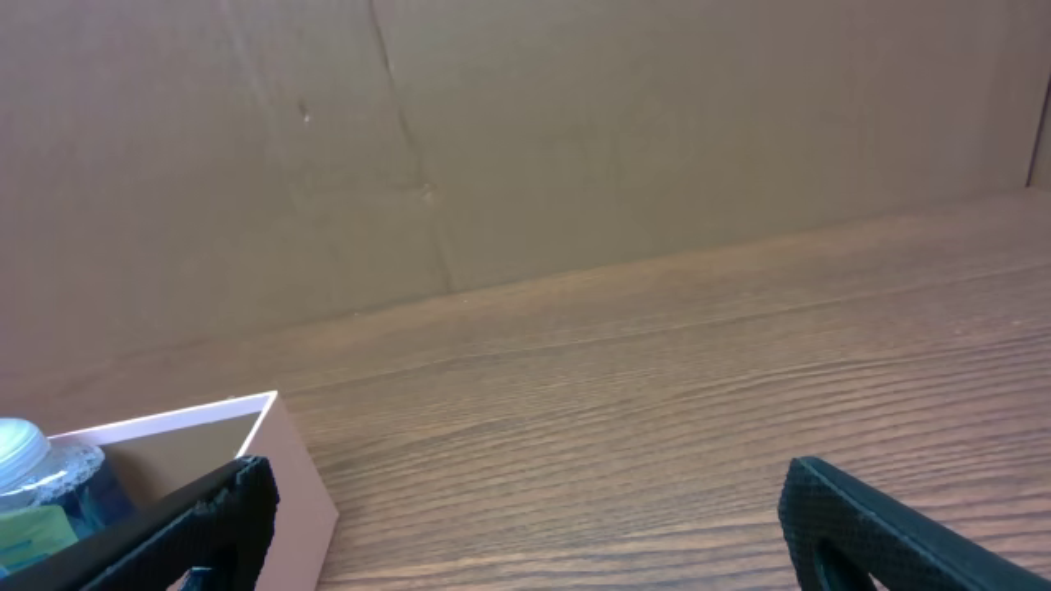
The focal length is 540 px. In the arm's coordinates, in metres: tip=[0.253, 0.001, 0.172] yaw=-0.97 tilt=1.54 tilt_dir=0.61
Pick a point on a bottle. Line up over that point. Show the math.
Bottle: pixel (63, 499)
Going straight down, the gripper lands: below the picture
Offset right in the picture ~ -0.267 m
Offset up in the picture ~ 0.131 m
Picture right, in the arm's axes = (cos(yaw), sin(yaw)) = (cos(-0.97), sin(-0.97)) = (0.565, -0.825)
Picture up, in the arm's axes = (-sin(yaw), cos(yaw)) = (0.825, 0.565)
Move = offset right * picture right + offset up * picture up = -0.267 * (0.565, -0.825) + 0.131 * (0.825, 0.565) = (-0.043, 0.294) m
Target = tip + move = (0.253, 0.001) + (-0.043, 0.294) = (0.210, 0.295) m
Distance to move = sqrt((-0.043)**2 + 0.294**2) = 0.297 m
Lined up to begin with (within 0.02 m)? 0.297 >= 0.02, so no
